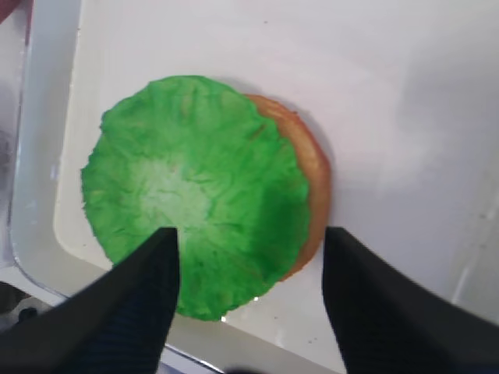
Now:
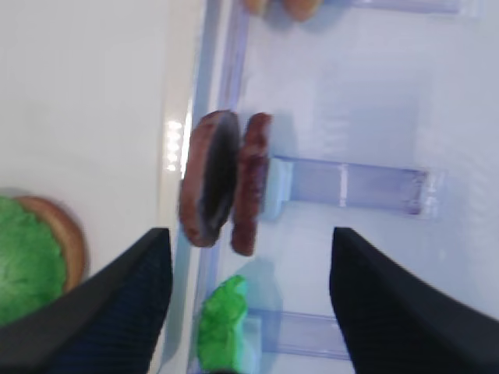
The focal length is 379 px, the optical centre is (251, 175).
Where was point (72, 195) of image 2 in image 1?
[328, 103]
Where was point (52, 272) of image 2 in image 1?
[284, 224]
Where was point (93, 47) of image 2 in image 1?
out of view
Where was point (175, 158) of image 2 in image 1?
out of view
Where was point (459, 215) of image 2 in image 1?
out of view
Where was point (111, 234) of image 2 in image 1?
[382, 181]
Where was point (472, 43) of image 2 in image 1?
out of view
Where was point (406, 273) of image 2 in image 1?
on the gripper
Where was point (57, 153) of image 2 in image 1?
[319, 23]
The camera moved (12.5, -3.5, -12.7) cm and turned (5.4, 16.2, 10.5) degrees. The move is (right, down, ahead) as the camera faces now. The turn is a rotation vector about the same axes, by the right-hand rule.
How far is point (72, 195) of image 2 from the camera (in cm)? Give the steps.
Match in image 1: (328, 103)
Lens distortion: small
Without the rotation = (328, 103) rotated by (-5.4, -16.2, -10.5) degrees = (209, 137)
Disparity in x = 209 - 72 = 137 px
Pixels from centre = 209 - 251 = -42 px
Depth = (focal length × move right - pixels from centre × move ahead) / disparity = (379 × 12.5 - (-42) × (-12.7)) / 137 = (4737.5 - 533.4) / 137 = 4204.1 / 137 = 30.7 cm
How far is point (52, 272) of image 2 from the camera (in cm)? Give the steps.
Match in image 1: (284, 224)
Lens distortion: small
Without the rotation = (284, 224) rotated by (-5.4, -16.2, -10.5) degrees = (188, 265)
Disparity in x = 188 - 52 = 136 px
Pixels from centre = 188 - 251 = -63 px
Depth = (focal length × move right - pixels from centre × move ahead) / disparity = (379 × 12.5 - (-63) × (-12.7)) / 136 = (4737.5 - 800.1) / 136 = 3937.4 / 136 = 29.0 cm
